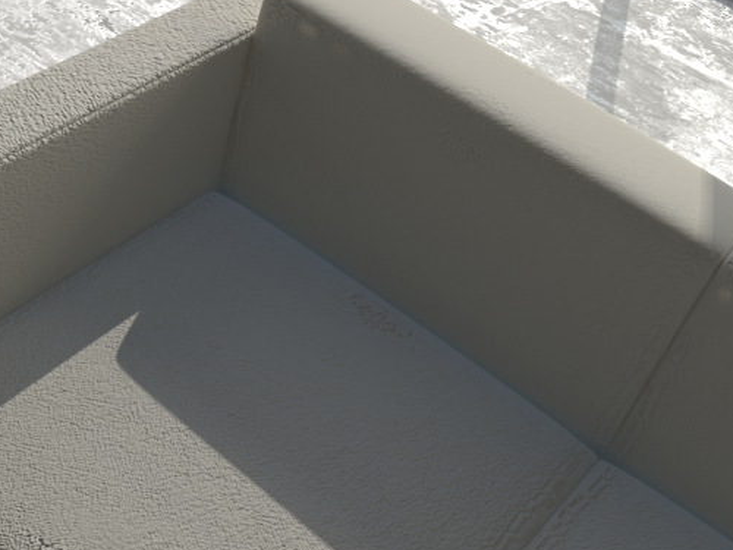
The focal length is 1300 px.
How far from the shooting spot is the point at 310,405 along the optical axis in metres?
1.37

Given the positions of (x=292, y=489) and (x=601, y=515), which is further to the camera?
(x=601, y=515)

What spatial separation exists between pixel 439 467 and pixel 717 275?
1.10 ft

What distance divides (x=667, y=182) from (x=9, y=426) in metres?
0.70

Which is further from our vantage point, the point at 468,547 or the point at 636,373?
the point at 636,373

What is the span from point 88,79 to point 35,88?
0.20 ft

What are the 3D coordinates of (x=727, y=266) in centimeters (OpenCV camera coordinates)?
(34, -1, 129)

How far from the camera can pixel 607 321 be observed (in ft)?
4.51

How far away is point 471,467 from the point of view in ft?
4.51

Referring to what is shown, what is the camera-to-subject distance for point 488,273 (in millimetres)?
1429

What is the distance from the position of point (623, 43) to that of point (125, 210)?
68.1 inches

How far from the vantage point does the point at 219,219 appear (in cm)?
156

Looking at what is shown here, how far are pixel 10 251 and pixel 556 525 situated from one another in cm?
63

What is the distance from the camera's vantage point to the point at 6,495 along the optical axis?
119 cm

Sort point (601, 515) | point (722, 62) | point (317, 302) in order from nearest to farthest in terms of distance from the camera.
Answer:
point (601, 515)
point (317, 302)
point (722, 62)

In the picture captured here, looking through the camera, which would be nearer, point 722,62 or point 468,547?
point 468,547

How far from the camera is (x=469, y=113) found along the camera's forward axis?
1360mm

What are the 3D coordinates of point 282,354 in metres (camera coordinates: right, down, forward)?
(-0.09, 0.09, 1.41)

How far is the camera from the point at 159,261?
1476mm

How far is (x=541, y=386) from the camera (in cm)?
147

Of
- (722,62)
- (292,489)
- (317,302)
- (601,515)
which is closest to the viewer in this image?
(292,489)

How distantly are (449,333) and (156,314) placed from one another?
340 millimetres

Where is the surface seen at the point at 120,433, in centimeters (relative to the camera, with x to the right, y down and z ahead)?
(-24, 16, 127)
